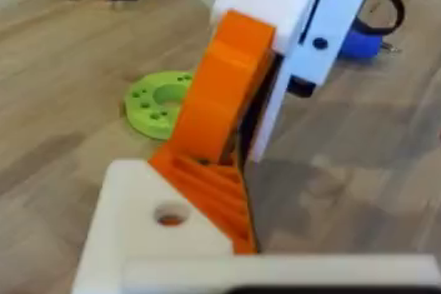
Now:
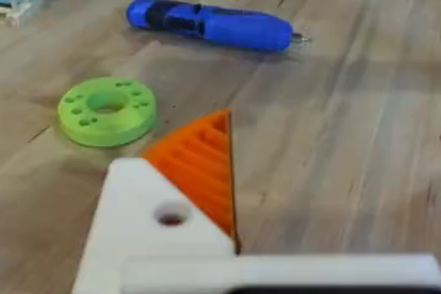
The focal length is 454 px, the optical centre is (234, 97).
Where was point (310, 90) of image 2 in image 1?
[394, 102]
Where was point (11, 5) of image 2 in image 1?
out of view
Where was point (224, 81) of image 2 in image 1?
hidden
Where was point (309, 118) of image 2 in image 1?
[390, 129]
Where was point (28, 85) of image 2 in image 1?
[124, 64]
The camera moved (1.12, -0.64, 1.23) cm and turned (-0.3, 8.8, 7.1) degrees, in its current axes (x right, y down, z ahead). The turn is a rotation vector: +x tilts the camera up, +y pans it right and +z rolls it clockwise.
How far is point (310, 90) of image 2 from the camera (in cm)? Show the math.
Same point in image 1: (394, 102)
Lens distortion: small
Without the rotation = (394, 102) rotated by (0.3, -8.8, -7.1) degrees = (319, 85)
Disparity in x = 319 - 310 = 9 px, too small to triangulate
Estimated depth ≈ 50.1 cm
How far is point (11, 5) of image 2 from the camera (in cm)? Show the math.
Same point in image 1: out of view, so can't triangulate
Estimated depth ≈ 60.6 cm
